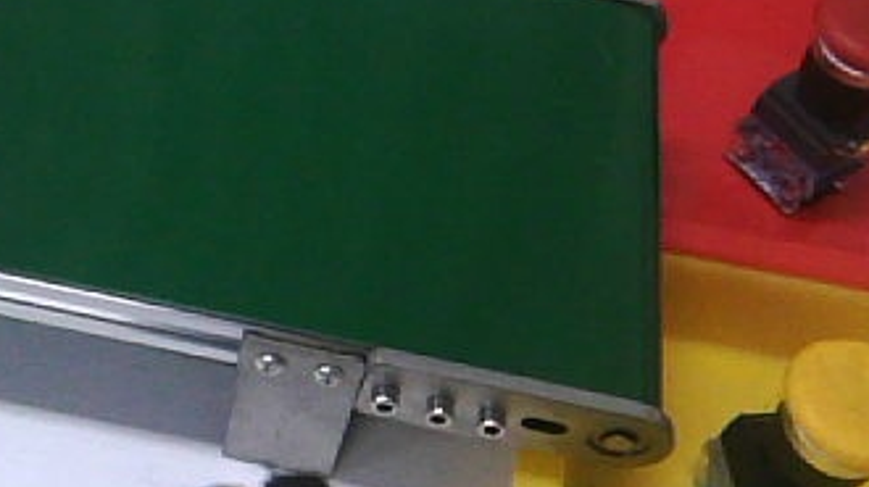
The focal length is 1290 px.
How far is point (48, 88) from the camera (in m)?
0.374
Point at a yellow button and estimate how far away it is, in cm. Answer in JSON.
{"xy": [857, 406], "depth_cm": 33.0}
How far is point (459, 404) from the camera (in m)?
0.337
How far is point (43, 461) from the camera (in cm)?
38.2
